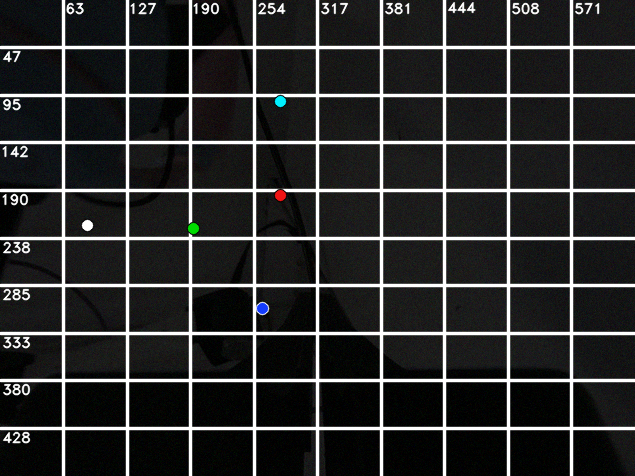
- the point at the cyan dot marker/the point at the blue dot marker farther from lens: point at the cyan dot marker
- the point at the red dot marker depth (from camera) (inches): 27.9
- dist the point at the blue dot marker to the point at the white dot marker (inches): 17.1
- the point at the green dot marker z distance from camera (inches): 31.6
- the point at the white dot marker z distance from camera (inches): 28.7
